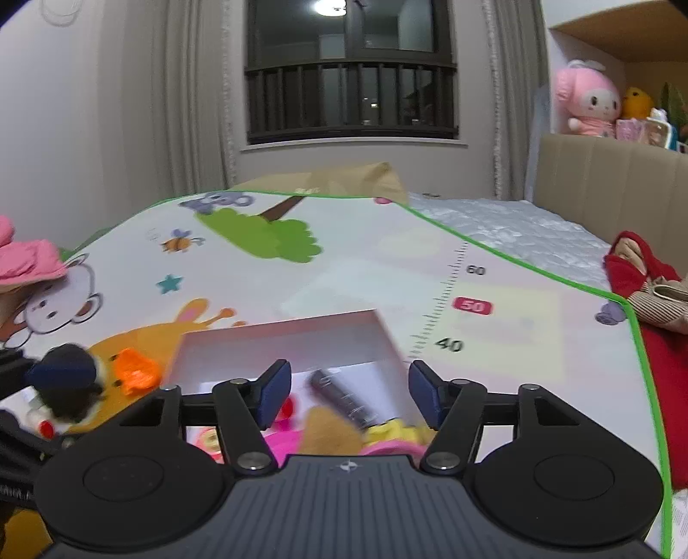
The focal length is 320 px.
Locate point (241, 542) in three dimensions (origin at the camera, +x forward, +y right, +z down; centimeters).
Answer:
(3.4, -1.6, 3.7)

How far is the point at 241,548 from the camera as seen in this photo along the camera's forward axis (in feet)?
0.109

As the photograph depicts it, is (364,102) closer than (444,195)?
Yes

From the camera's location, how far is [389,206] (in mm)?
709

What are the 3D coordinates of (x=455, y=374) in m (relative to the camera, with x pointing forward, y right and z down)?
(0.315, 0.111, 0.088)

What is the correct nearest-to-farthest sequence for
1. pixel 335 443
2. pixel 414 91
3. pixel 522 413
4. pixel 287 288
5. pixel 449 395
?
pixel 522 413, pixel 449 395, pixel 335 443, pixel 287 288, pixel 414 91

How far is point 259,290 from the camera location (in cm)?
49.3

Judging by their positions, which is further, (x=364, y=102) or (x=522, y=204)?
(x=364, y=102)

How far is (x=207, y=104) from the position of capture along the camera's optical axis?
1593 mm

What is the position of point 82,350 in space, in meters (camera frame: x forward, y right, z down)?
(0.265, -0.303, 0.069)

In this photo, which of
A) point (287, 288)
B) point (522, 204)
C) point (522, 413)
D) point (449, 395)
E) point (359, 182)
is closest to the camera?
point (522, 413)

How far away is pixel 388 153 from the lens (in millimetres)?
1925

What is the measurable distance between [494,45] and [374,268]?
2.014 metres

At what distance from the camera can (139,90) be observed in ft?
4.340

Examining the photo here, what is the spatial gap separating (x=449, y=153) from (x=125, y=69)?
207.2 centimetres

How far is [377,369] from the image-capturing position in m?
0.326

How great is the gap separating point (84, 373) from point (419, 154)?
6.811ft

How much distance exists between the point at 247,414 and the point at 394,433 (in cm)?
15.4

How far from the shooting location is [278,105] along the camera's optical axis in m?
1.788

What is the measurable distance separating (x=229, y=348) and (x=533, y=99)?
221.3 centimetres

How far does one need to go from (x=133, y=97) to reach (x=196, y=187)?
735 mm

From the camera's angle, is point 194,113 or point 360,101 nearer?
point 194,113

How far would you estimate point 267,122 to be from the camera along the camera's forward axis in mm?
1826
